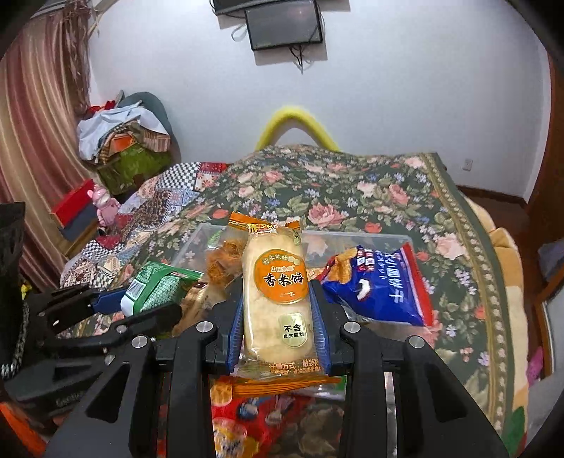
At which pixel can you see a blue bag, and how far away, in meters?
(381,285), 0.148 meters

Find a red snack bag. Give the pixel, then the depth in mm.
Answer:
(257,416), 131 mm

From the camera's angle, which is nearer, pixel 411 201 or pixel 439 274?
pixel 439 274

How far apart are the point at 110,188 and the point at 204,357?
174.5 centimetres

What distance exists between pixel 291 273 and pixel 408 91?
1381 millimetres

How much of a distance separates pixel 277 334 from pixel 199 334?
0.04 metres

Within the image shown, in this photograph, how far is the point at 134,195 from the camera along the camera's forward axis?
3.091 feet

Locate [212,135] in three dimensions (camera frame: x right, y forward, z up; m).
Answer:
(-0.446, 1.382, 0.691)

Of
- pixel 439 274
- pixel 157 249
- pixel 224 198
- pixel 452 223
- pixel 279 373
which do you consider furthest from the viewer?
pixel 224 198

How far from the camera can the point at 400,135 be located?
1097mm

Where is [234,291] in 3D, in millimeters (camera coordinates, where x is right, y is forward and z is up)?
(-20, 104, -28)

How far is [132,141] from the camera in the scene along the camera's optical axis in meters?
1.14

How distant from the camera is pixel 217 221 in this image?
371mm

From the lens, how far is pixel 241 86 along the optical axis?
1.11 metres

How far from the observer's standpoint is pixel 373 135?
115.2 centimetres

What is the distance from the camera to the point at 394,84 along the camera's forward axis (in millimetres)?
887

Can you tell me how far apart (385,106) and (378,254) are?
4.122ft

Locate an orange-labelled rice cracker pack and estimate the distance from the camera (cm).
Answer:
[279,282], 10.4 cm

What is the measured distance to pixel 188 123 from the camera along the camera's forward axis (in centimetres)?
133.8

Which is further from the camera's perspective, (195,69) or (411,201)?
(195,69)
